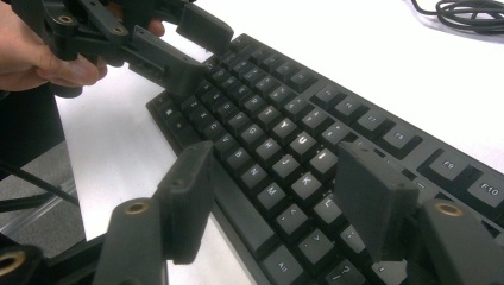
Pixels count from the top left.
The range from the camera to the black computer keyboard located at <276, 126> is 7 inches.
